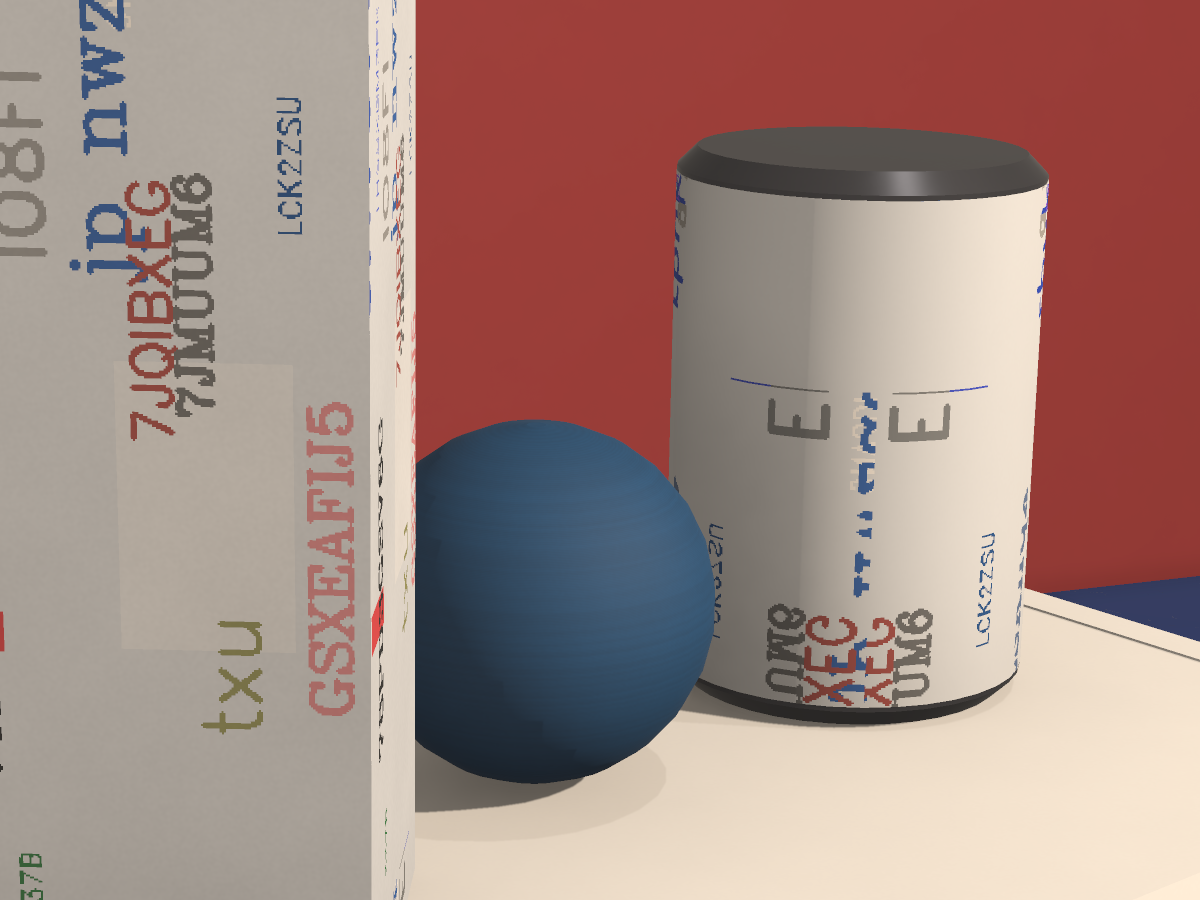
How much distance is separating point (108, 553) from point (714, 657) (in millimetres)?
187

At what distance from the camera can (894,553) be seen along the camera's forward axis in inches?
19.97

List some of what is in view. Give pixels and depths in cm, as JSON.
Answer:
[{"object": "can", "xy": [858, 413], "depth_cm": 50.0}]

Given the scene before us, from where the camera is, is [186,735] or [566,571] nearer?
[186,735]

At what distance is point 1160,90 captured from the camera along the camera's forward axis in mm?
3363

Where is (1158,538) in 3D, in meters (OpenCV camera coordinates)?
(0.750, 0.119, 3.528)

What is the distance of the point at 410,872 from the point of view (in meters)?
0.437

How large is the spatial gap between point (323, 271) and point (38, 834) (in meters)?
0.092

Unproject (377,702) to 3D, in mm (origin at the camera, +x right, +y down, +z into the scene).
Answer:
(-32, 36, 377)

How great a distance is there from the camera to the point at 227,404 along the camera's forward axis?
358 mm

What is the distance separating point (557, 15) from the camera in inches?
119.34

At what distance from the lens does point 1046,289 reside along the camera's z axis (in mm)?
3369

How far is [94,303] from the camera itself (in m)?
0.355

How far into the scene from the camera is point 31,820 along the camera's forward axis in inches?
14.72

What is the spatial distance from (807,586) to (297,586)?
16.8 centimetres

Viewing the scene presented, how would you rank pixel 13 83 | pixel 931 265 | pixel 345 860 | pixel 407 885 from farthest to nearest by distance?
pixel 931 265, pixel 407 885, pixel 345 860, pixel 13 83

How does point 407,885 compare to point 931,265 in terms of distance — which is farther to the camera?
point 931,265

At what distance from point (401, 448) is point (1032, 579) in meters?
3.126
